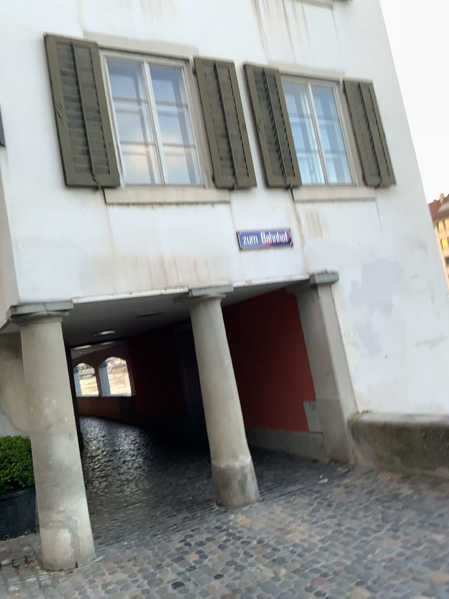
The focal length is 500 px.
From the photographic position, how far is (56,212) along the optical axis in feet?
15.1

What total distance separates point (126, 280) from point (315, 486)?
2750 millimetres

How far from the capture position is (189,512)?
4.80m

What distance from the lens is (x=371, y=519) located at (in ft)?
13.1

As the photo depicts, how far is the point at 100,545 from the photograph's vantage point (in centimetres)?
433

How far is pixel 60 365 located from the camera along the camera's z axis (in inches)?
172

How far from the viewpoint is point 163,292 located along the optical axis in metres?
4.93

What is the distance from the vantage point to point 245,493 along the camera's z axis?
15.6 ft

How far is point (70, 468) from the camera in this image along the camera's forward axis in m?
4.27

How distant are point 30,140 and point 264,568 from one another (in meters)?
4.02

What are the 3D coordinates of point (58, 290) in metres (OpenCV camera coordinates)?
(-1.47, -0.03, 4.47)

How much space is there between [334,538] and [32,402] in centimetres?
268

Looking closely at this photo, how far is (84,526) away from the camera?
13.8ft

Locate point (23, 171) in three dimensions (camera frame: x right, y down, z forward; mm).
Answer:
(-1796, -1096, 4488)

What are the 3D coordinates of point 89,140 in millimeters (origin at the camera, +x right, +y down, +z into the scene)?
(-1282, -1453, 4762)
